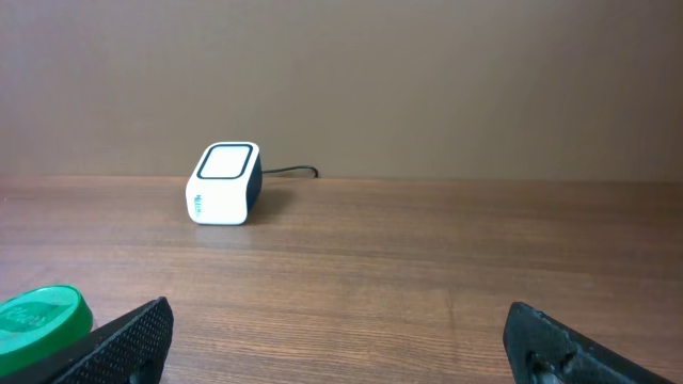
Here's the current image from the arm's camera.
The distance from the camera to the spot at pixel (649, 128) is 54.7 centimetres.
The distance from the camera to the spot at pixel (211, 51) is 56.9 centimetres.
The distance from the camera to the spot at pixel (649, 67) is 50.9 centimetres.
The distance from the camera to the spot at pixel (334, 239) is 46.1 centimetres.
